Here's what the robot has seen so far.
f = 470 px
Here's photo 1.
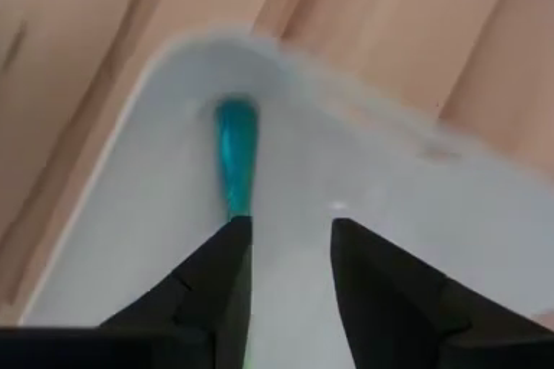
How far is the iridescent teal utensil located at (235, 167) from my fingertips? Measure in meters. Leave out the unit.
0.098
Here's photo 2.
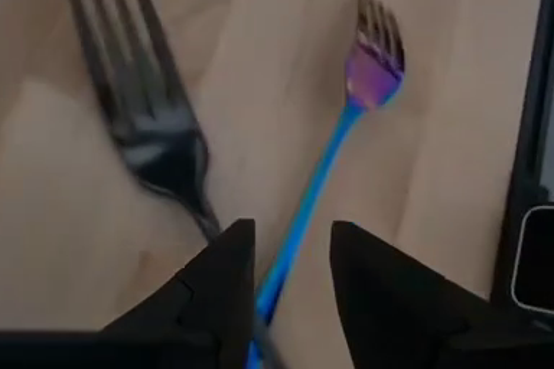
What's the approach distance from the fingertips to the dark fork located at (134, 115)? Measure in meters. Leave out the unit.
0.034
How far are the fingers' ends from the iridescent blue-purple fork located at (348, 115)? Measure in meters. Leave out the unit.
0.076
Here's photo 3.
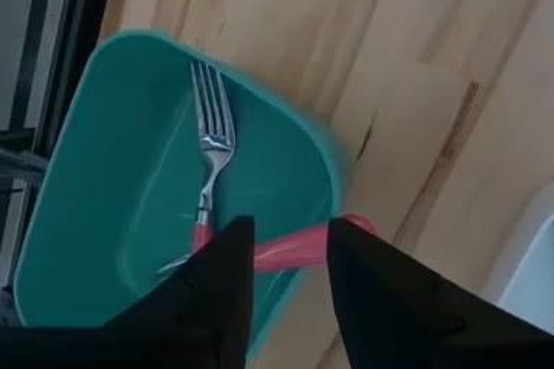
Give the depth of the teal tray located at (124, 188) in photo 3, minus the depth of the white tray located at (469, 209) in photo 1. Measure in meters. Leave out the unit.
0.097
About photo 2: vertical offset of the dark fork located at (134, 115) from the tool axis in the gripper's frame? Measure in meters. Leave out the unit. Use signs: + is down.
-0.022
